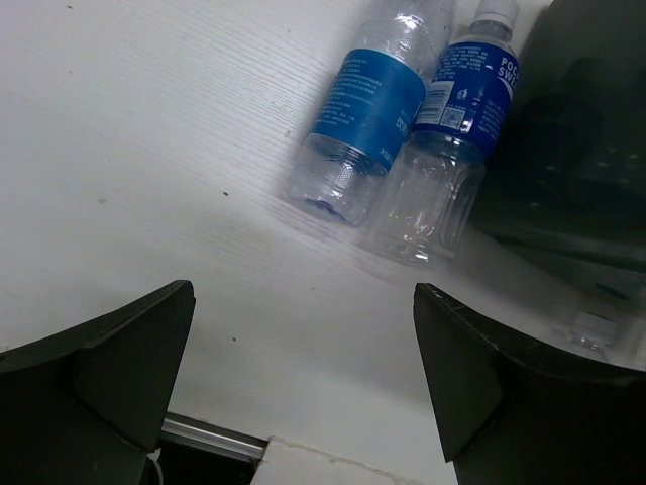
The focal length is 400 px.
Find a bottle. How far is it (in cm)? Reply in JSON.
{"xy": [378, 93], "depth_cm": 25.2}
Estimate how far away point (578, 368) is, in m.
0.069
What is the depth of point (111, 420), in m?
0.091
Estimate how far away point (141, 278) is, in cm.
29.2
